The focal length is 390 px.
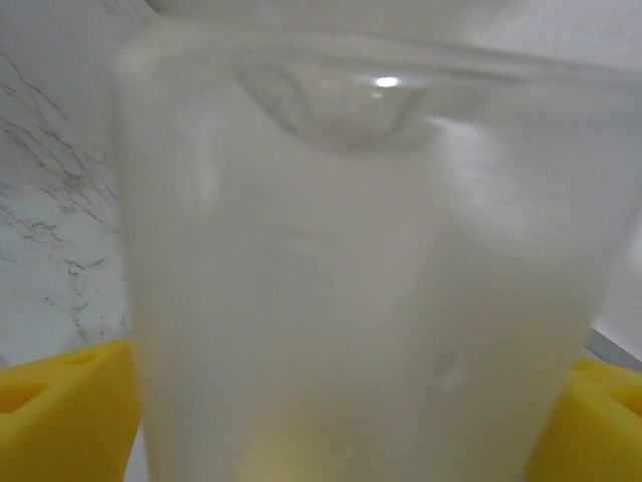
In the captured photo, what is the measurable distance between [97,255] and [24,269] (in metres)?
0.051

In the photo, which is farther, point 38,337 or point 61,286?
point 61,286

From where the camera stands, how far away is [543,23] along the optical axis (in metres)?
0.490

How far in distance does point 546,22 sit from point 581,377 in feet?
1.849

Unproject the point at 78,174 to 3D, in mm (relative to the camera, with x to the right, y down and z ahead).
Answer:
(-179, -48, 289)

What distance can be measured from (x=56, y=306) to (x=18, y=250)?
4.1 centimetres

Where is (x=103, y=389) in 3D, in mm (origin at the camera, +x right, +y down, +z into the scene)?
(-43, 30, 78)

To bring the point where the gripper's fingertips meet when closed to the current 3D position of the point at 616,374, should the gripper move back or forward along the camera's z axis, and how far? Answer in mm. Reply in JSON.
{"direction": "back", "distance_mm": 21}

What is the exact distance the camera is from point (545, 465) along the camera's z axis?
0.251 ft

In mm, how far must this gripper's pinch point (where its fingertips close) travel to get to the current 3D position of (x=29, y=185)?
257

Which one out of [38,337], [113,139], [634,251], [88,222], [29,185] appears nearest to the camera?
[38,337]

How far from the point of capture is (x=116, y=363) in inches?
3.26

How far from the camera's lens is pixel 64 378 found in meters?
0.072

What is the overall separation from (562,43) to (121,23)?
0.539m

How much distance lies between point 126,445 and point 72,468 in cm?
1.9

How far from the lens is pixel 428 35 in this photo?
1.621ft

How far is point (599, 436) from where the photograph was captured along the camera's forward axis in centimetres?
6.2

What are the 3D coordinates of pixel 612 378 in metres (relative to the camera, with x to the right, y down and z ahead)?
(0.055, 0.026, 0.073)

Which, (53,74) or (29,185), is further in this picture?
(53,74)

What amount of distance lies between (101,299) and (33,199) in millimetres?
80

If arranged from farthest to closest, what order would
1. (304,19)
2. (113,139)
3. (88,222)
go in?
(304,19)
(113,139)
(88,222)

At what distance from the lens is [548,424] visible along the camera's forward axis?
0.076m

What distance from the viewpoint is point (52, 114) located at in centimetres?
28.3

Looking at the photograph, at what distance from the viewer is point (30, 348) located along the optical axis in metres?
0.228

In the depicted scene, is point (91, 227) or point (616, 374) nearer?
point (616, 374)

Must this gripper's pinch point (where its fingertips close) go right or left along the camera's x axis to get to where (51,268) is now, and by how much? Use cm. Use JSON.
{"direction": "left", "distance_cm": 17.5}

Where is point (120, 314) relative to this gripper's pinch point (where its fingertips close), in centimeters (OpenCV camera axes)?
(-14.7, 2.6, 19.2)
